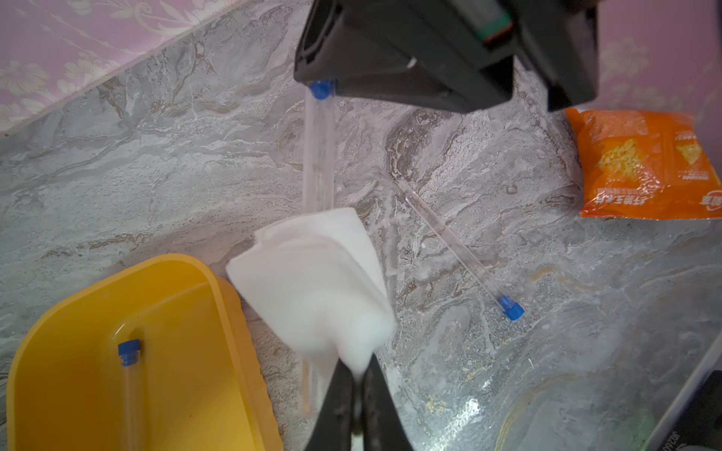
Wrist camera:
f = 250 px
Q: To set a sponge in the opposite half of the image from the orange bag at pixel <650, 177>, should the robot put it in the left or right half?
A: Left
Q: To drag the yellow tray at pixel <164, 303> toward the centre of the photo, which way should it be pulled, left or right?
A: Right
